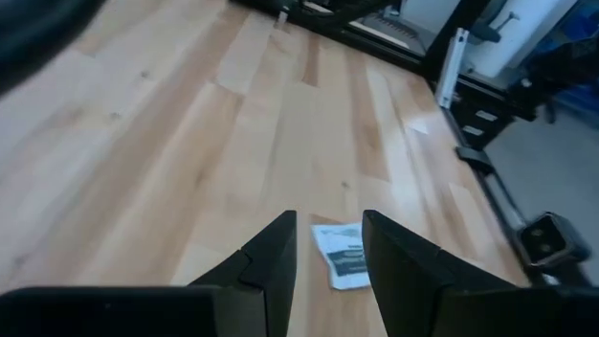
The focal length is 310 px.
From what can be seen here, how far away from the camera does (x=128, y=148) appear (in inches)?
9.71

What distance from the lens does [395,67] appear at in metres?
0.616

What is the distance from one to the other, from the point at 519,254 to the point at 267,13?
1.762 feet

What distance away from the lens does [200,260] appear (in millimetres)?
203

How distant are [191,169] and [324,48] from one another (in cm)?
38.9

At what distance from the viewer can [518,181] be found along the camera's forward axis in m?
2.344

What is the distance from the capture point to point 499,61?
345.7cm

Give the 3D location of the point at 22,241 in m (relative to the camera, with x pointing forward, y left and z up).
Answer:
(0.175, 0.156, -0.041)

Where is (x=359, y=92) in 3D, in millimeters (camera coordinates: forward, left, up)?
(471, -91, 115)

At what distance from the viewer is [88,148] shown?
0.233 meters

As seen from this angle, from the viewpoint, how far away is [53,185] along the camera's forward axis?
0.204m

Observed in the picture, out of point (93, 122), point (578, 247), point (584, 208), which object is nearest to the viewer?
point (93, 122)

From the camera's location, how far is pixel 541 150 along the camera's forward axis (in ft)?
9.746

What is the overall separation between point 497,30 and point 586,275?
3.906 m

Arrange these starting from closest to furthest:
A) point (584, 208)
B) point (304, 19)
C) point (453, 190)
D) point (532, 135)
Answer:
1. point (453, 190)
2. point (304, 19)
3. point (584, 208)
4. point (532, 135)

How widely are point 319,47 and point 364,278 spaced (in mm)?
429

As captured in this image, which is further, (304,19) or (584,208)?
(584,208)

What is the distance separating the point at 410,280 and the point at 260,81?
1.171ft

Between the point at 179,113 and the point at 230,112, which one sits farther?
the point at 230,112

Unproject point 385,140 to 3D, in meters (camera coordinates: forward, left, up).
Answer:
(0.396, -0.110, 0.036)

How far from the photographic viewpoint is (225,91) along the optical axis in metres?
0.349

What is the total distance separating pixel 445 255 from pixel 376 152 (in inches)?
12.04

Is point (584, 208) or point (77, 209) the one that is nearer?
point (77, 209)
